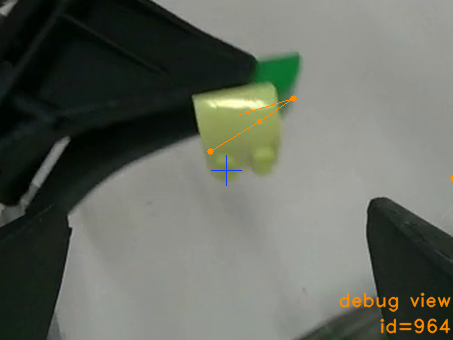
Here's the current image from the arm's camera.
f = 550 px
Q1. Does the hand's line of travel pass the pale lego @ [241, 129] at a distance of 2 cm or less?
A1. No

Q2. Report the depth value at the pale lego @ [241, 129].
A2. Around 21.3 cm

